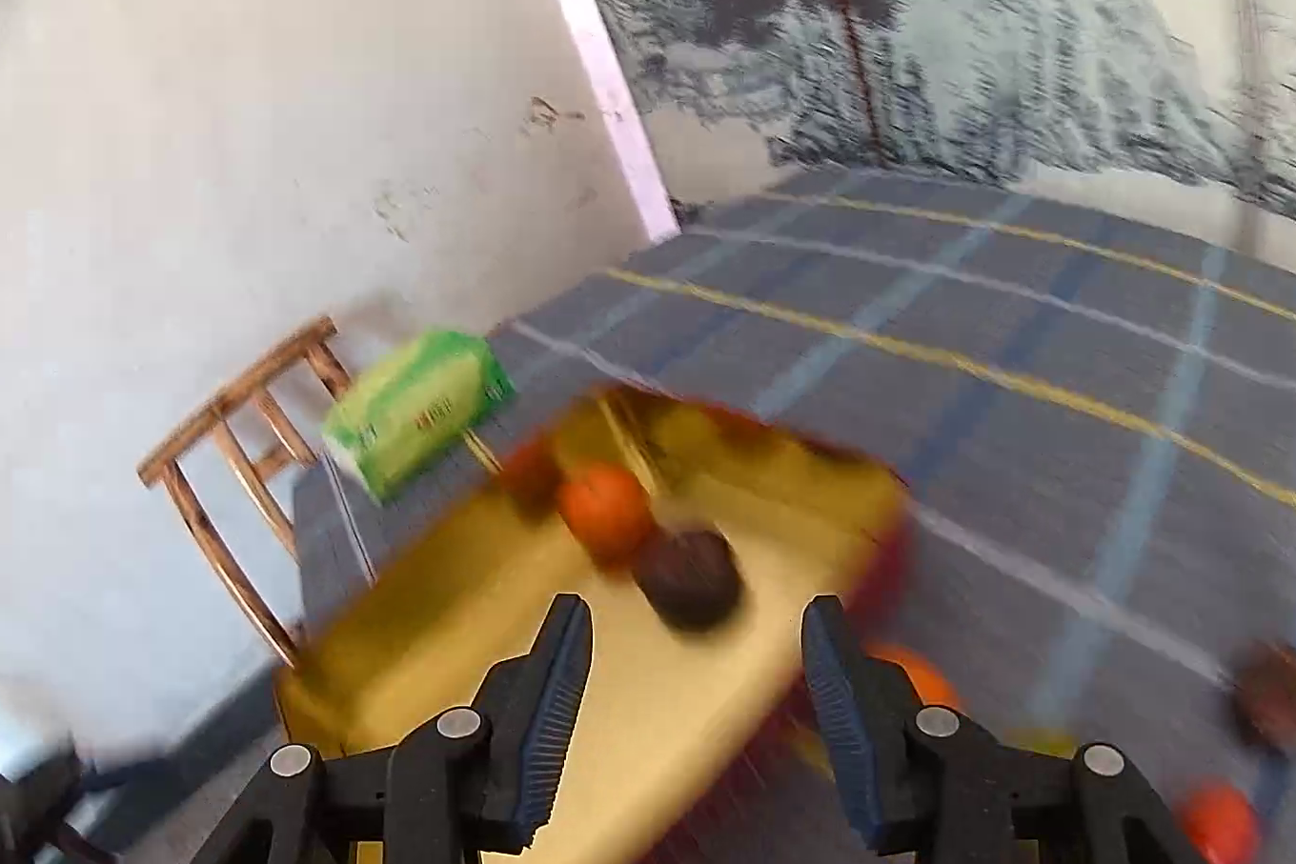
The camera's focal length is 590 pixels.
The span of the dark brown fruit located at (685, 572) from edge to edge is 0.039m.
